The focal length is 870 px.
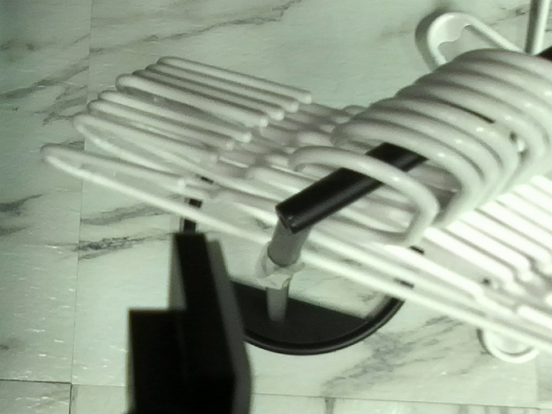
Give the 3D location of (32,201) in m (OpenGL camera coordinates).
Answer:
(-0.174, 0.005, -0.630)

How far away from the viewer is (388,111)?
28.5 centimetres

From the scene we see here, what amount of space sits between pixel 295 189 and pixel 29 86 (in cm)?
41.2

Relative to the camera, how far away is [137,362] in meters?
0.126

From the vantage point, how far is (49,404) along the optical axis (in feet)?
1.966

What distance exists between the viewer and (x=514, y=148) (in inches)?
11.35

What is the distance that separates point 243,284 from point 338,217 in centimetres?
32.7

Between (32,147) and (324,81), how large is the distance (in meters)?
0.211

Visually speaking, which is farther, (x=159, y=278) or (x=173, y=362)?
(x=159, y=278)

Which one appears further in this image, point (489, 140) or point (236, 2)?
point (236, 2)

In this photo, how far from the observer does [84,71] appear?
65.1 centimetres

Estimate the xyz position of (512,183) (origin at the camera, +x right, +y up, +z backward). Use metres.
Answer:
(0.071, 0.007, -0.298)

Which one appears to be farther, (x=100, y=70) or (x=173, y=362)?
(x=100, y=70)

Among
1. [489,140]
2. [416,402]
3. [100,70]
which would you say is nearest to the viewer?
[489,140]

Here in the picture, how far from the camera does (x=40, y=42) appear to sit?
656 millimetres

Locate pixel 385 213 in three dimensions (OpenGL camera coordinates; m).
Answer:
(0.033, -0.003, -0.292)

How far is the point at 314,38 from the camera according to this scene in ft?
2.144

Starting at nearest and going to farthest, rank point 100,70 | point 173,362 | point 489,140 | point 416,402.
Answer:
point 173,362 → point 489,140 → point 416,402 → point 100,70

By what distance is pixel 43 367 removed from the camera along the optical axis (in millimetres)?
605

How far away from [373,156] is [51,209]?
39.6 centimetres

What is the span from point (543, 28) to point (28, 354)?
410 mm

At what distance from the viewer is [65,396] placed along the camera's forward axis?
601mm

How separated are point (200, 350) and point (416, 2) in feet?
1.878
